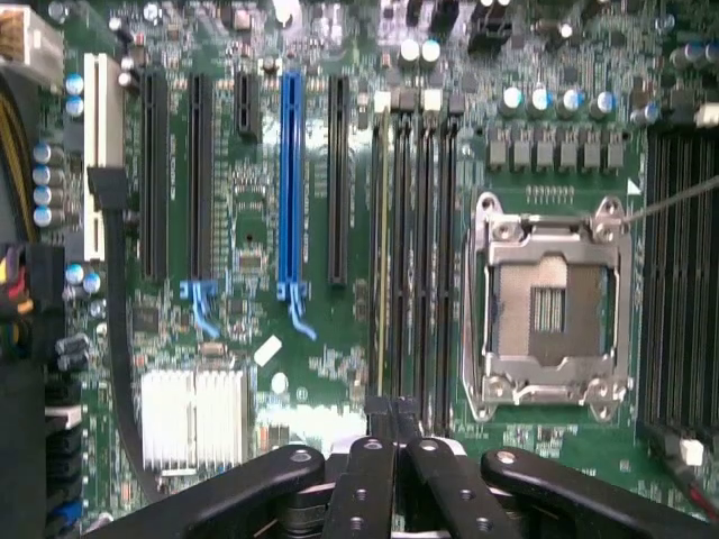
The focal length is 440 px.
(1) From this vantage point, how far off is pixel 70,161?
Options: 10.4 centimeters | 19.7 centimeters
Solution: 19.7 centimeters
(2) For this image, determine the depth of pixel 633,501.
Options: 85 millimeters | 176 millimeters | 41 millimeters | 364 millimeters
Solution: 85 millimeters
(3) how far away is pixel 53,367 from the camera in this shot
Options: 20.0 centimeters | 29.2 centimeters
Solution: 20.0 centimeters
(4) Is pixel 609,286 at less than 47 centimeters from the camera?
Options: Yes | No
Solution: Yes
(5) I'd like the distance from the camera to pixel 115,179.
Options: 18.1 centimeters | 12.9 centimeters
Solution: 18.1 centimeters
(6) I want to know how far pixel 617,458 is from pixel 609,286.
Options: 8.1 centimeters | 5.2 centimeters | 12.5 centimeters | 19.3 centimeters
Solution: 8.1 centimeters
